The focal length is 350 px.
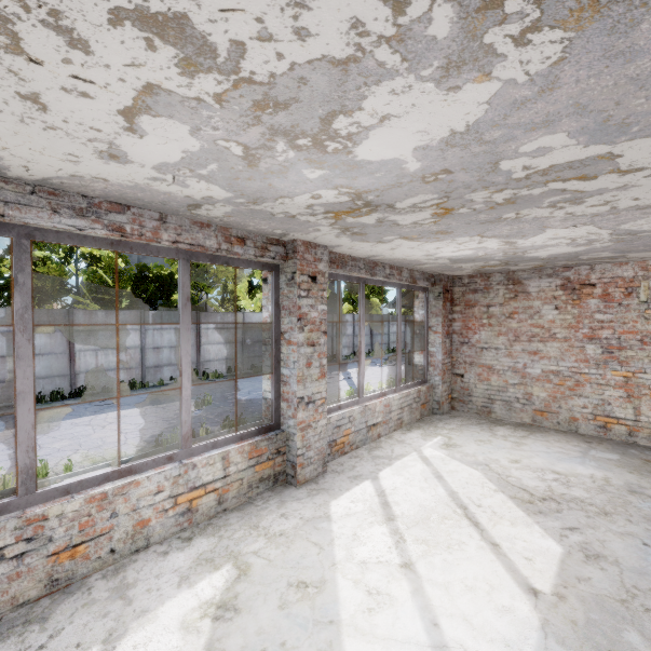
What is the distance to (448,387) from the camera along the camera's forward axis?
8.13 m

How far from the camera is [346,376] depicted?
65.5ft

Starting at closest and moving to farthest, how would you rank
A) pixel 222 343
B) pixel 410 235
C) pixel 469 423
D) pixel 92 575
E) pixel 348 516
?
pixel 92 575
pixel 348 516
pixel 410 235
pixel 469 423
pixel 222 343

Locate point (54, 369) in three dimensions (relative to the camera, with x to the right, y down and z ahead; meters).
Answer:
(-11.43, 1.87, 14.54)

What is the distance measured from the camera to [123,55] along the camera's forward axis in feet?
4.39

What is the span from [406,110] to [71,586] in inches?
164

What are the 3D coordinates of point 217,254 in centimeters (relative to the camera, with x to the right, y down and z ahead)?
(-120, -79, 386)

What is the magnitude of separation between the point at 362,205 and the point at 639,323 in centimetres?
602

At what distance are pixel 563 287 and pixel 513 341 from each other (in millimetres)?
1392

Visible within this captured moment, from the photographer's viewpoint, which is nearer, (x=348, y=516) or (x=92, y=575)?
(x=92, y=575)

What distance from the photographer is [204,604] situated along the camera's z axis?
2.63 meters

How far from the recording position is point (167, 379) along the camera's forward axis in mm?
18059

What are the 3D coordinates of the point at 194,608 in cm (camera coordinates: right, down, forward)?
(-99, 214, 259)

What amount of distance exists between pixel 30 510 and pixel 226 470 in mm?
1704

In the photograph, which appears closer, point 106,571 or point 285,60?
point 285,60

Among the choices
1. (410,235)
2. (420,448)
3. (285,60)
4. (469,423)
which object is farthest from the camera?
(469,423)

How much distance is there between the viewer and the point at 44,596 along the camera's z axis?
106 inches

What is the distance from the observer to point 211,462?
3.75 metres

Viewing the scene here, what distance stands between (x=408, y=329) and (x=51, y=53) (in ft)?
30.5

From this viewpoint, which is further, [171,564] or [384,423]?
[384,423]

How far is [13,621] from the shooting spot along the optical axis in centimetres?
247

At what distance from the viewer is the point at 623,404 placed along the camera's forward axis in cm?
619

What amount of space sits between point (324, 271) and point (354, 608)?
3628 millimetres
